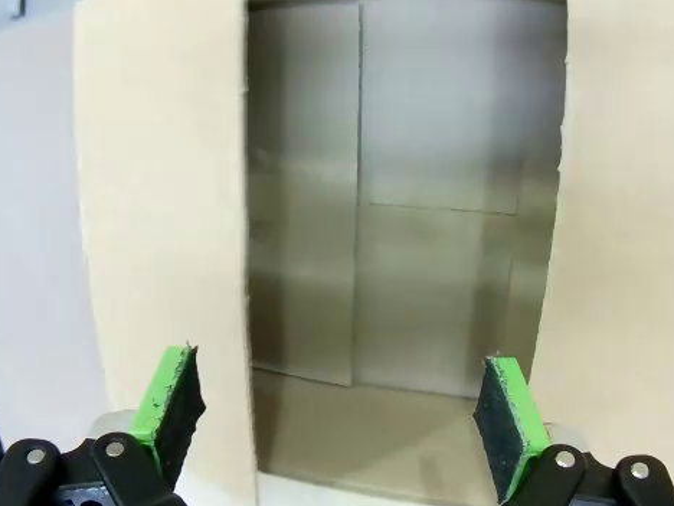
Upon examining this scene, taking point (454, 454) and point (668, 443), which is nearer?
point (668, 443)

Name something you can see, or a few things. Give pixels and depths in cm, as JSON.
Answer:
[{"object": "box", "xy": [406, 242], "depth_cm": 31.3}]

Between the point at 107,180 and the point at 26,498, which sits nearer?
the point at 26,498

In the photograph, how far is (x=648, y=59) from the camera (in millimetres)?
156

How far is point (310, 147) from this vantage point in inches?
12.48

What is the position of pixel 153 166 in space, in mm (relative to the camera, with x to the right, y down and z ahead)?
(-82, -38, 221)

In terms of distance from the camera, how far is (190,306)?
0.767ft

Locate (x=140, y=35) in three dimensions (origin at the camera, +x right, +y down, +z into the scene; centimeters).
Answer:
(-8.6, -9.6, 20.5)

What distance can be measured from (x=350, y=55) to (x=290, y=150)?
7.0 centimetres

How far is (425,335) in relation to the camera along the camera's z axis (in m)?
0.323

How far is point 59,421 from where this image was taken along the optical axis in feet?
1.551

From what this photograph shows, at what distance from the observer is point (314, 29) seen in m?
0.297

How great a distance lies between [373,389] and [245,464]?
0.119 metres

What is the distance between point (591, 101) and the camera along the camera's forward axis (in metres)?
0.166

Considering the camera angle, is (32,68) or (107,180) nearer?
(107,180)

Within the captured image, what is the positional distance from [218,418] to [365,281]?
12.8cm

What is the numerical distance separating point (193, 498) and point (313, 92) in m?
0.257

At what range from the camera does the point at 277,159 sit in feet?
1.067
